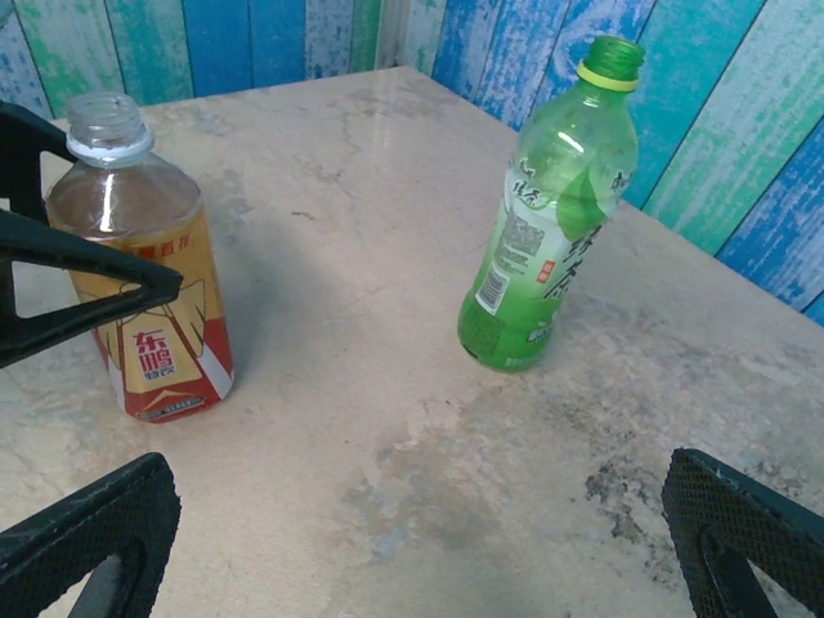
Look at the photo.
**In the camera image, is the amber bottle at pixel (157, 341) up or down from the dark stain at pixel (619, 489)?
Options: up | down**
up

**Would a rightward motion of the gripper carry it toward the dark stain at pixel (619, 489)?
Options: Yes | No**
Yes

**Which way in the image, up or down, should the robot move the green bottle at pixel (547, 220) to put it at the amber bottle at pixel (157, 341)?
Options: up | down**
down

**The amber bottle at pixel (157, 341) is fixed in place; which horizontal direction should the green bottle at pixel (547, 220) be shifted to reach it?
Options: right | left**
left

